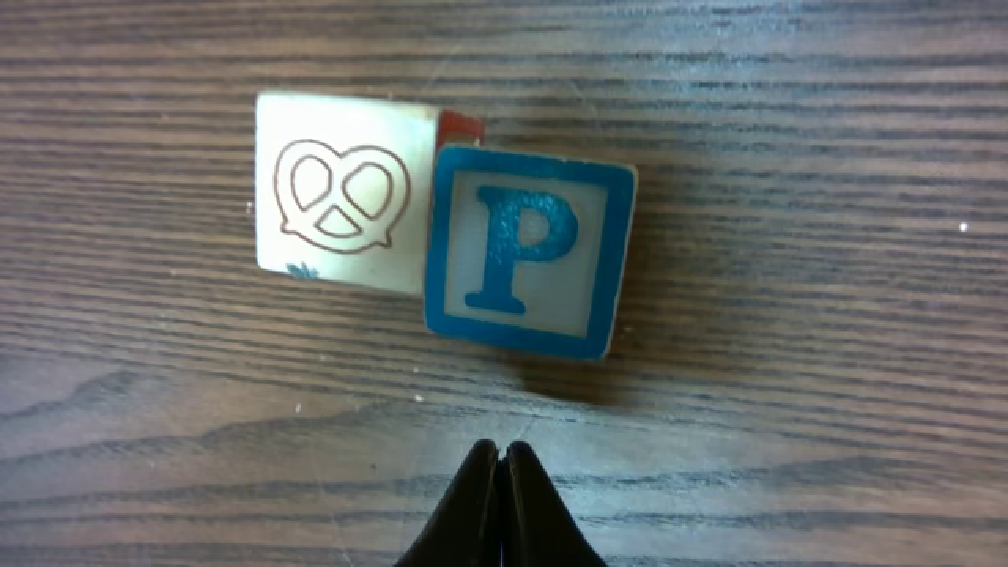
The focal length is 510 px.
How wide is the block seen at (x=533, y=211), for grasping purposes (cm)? Probably around 2.9 centimetres.
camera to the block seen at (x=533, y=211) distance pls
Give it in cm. Close to 7.4 centimetres.
